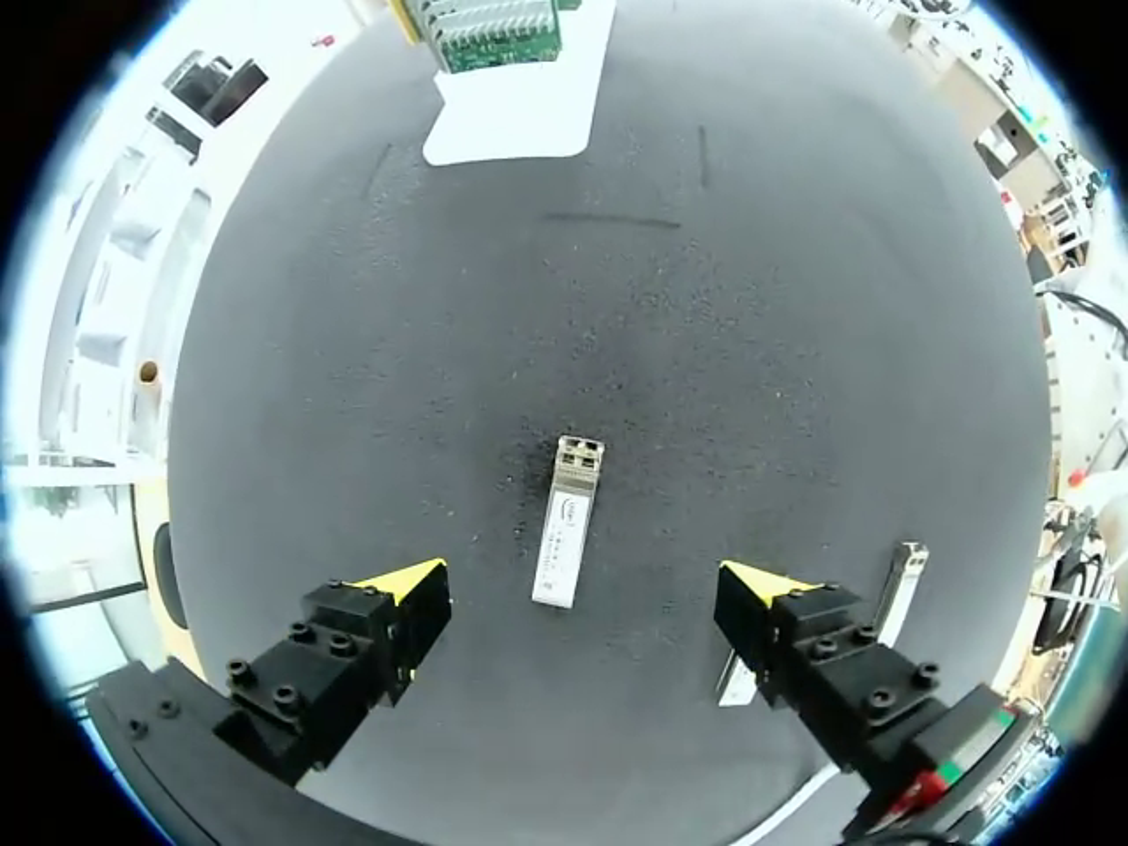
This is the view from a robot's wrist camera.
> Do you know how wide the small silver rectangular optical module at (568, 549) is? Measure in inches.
0.6 inches
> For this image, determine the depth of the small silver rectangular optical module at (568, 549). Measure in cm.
11.7 centimetres
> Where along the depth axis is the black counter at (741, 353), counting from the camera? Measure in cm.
12.3 centimetres
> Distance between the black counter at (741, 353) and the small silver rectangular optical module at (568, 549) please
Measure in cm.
9.1 centimetres
